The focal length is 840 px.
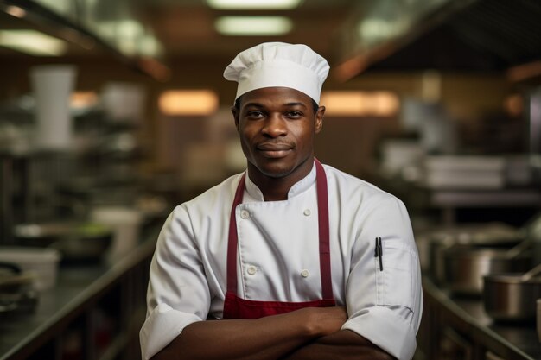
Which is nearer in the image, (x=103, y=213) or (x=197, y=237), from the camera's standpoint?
(x=197, y=237)

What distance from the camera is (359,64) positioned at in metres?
5.91

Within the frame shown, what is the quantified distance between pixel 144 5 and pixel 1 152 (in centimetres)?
350

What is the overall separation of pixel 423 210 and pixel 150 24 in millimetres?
3025

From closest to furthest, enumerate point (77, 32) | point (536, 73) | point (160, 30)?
point (77, 32) < point (536, 73) < point (160, 30)

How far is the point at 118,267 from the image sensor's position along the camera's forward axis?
3664 mm

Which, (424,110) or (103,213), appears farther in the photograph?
(424,110)

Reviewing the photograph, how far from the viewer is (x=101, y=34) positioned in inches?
165

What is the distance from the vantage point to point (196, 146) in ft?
36.0

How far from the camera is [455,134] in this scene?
20.1 ft

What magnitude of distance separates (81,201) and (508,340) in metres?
4.10

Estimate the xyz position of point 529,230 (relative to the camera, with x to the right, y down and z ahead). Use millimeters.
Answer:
(991, 192, 3232)

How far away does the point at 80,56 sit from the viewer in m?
13.5

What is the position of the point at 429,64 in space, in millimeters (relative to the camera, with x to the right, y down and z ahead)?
(942, -688, 5016)

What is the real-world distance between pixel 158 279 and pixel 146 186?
8567 millimetres

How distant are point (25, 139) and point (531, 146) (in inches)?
127

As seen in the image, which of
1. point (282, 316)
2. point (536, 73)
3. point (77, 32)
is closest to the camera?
point (282, 316)

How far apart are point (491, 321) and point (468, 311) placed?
187 millimetres

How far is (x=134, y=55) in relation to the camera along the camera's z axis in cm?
571

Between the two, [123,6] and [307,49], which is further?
[123,6]

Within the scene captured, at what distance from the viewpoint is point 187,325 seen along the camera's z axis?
5.37 feet

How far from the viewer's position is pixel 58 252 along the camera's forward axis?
3.58 m

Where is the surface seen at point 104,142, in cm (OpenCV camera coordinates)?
(-143, -33, 725)
